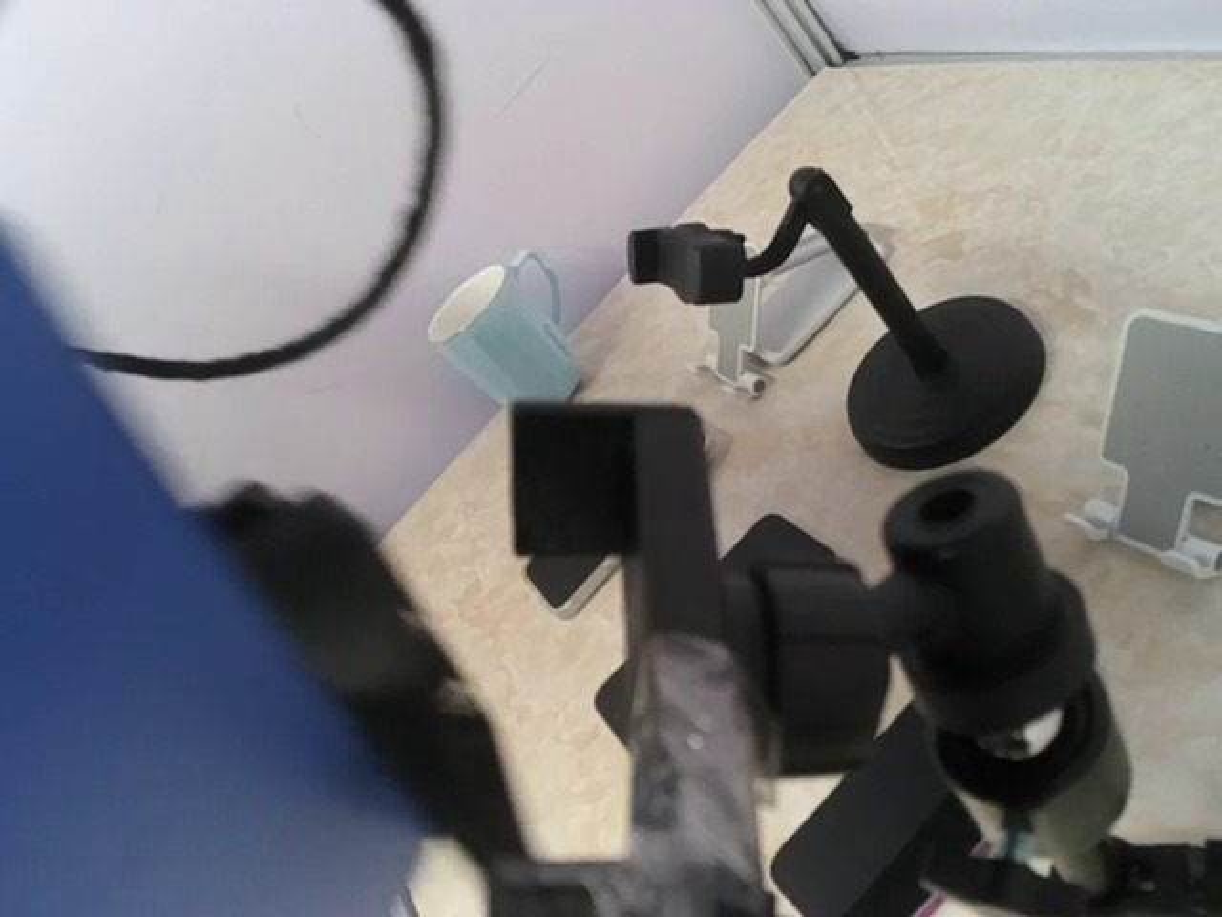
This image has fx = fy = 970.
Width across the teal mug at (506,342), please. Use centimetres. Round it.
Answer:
roughly 13 cm
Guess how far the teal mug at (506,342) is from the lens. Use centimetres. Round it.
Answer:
roughly 73 cm
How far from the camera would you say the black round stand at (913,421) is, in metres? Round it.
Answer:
roughly 0.49 m
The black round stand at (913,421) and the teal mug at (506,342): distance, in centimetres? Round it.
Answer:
roughly 34 cm
